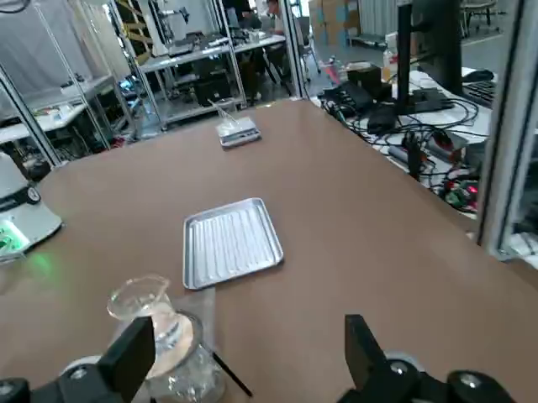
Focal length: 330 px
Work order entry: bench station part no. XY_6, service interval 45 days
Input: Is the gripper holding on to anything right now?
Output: No, its jaws look open and empty.
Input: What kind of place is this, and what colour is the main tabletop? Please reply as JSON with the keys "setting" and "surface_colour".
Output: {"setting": "lab or workshop", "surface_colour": "brown"}
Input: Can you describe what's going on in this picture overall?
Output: A robot gripper's two black jaws reach in over a brown tabletop that holds a ridged silvery tray, some clear glassware and a small item further back. A white device with a glowing green light sits at the left edge. Behind the table are metal frames, other workbenches and a desk crowded with black cables and electronics.
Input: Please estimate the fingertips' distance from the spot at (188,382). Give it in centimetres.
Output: Right now, the spot at (188,382) is 30.9 cm from the gripper tips.
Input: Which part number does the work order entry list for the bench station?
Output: The work order lists part number XY_6.
